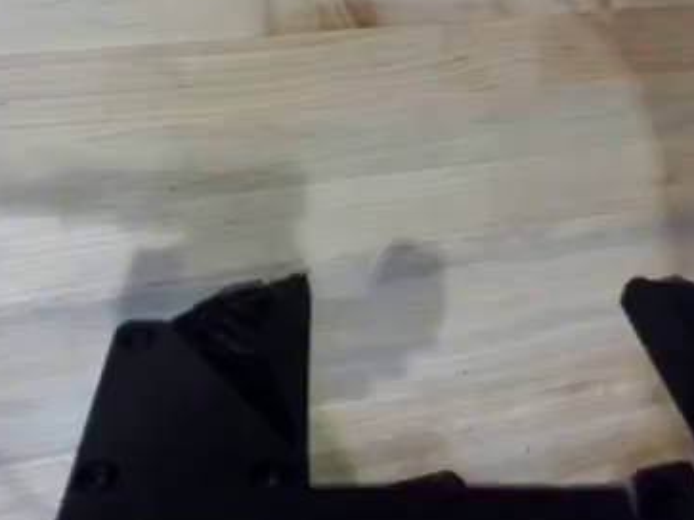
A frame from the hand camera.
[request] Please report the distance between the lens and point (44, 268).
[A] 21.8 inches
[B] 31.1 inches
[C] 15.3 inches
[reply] C
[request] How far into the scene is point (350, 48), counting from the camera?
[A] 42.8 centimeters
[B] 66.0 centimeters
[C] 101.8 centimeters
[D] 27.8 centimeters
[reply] A
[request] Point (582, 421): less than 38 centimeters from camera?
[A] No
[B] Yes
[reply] A
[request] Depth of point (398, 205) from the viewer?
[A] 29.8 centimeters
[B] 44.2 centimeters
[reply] B
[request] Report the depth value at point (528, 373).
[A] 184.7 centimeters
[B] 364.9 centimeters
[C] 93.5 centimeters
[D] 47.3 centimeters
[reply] D
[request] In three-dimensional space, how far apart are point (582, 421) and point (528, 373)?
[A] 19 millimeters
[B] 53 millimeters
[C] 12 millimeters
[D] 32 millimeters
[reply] B
